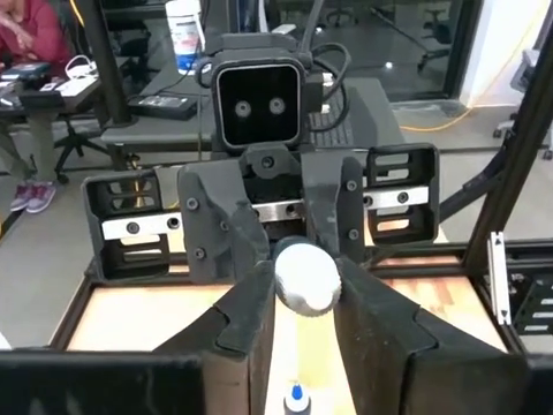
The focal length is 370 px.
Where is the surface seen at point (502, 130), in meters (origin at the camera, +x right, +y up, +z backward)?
(1.751, 0.593, -2.887)

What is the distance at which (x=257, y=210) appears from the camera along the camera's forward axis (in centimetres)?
18.5

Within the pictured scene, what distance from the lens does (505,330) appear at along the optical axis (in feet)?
1.982

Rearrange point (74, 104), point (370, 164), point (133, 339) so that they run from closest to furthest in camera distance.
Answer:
point (370, 164)
point (133, 339)
point (74, 104)

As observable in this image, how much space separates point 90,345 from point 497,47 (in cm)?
359.1

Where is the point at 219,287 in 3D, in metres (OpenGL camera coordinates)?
(-0.108, -0.151, -0.702)

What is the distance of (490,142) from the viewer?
281.5 centimetres

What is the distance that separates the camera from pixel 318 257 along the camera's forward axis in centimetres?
9.8

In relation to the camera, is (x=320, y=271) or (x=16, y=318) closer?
(x=320, y=271)

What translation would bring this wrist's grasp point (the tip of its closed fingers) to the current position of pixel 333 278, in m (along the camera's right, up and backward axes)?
(0.005, 0.002, 0.014)

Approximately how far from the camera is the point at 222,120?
200 millimetres

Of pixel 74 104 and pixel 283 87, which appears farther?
pixel 74 104

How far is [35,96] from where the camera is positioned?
1604 millimetres

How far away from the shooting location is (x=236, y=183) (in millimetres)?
167

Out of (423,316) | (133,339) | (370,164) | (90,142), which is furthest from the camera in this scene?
(90,142)

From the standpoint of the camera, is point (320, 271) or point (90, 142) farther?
point (90, 142)

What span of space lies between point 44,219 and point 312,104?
2.478 m

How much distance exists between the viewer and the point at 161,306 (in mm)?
671

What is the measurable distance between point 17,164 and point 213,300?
235.2cm

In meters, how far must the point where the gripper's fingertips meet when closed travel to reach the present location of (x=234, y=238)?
0.050

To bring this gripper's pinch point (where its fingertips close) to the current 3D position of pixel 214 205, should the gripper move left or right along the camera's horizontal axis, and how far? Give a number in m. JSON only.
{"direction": "left", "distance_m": 0.036}

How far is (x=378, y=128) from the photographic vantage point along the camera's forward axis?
1.016 metres

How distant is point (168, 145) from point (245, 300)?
880mm

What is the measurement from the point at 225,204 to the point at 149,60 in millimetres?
3401

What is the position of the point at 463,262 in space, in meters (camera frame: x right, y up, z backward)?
(0.354, -0.104, -0.705)

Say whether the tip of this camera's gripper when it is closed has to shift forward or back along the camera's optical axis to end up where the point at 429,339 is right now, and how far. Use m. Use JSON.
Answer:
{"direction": "back", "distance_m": 0.048}

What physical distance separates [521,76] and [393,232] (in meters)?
3.450
